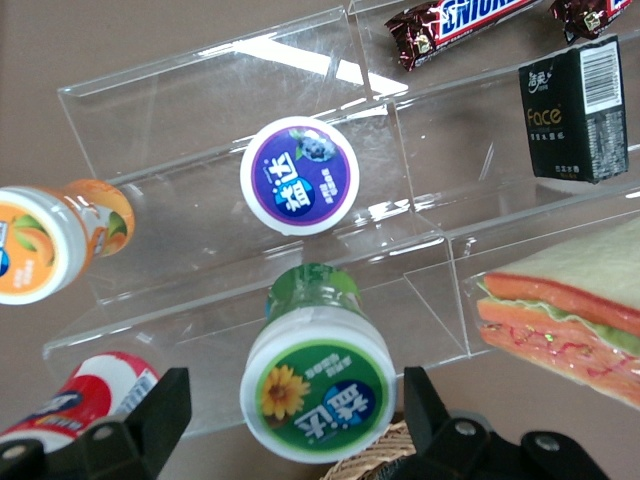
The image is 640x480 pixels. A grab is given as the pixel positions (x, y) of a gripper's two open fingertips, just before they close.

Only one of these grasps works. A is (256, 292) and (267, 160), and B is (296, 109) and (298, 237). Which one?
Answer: B

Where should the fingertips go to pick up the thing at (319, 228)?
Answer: [[228, 159], [370, 190]]

